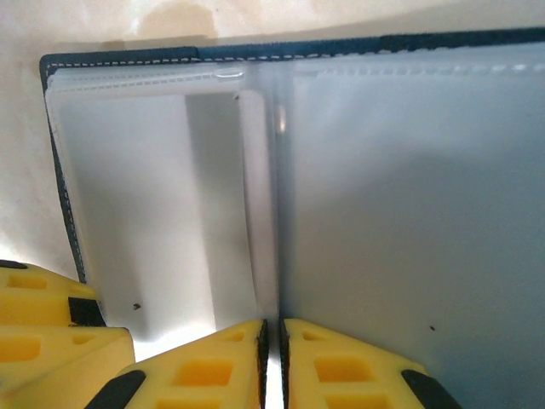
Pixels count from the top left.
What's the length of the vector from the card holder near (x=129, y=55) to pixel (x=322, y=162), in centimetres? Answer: roughly 5.8 centimetres
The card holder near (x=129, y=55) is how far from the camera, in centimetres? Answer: roughly 8.6 centimetres
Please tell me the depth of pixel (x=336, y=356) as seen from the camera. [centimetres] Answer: roughly 7.0 centimetres
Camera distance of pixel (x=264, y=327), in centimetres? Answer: roughly 8.7 centimetres
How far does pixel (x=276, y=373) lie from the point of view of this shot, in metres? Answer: roughly 0.095 metres
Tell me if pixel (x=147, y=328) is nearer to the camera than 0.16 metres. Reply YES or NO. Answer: YES
